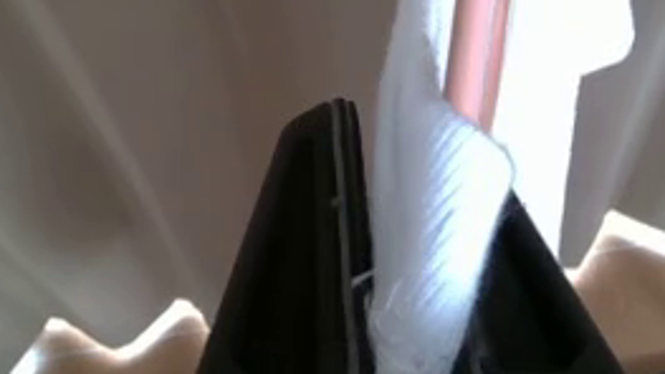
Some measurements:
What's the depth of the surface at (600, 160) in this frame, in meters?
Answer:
roughly 0.951 m
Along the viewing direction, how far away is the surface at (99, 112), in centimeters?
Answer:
roughly 71.3 cm
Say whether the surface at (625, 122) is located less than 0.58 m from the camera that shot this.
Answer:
no
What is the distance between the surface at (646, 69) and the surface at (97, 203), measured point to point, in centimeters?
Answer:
roughly 57.3 cm
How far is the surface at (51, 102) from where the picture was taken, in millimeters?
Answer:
roughly 699 mm
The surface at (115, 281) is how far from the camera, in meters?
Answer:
roughly 1.071 m
